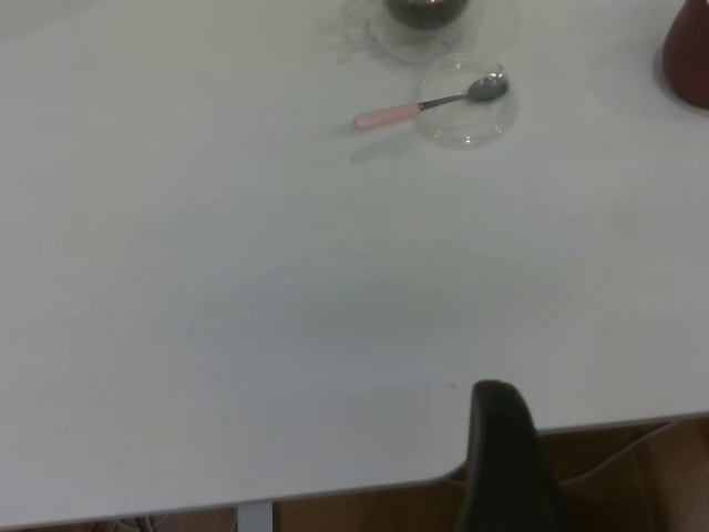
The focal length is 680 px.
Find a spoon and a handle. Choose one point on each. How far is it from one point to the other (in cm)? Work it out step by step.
Spoon: at (493, 85), depth ≈ 56.8 cm
Handle: at (368, 121), depth ≈ 55.9 cm
Difference across the image ≈ 10.9 cm
Depth difference = 56.8 − 55.9 = 0.9 cm
Distance = √(difference across the image² + depth difference²) = √(10.9² + 0.9²) = 10.9 cm
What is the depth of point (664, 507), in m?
1.070
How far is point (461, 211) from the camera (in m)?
0.526
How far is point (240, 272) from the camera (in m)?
0.517
